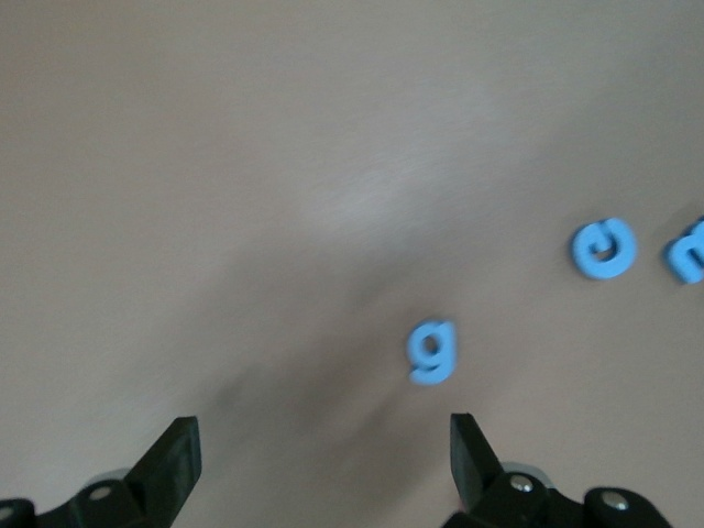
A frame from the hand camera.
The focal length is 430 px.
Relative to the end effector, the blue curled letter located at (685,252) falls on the right.
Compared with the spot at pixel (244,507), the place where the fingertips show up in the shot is higher.
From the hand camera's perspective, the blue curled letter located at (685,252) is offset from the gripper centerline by 59 millimeters up.
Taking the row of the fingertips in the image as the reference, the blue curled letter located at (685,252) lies above it.
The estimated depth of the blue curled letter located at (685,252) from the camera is 228 millimeters.
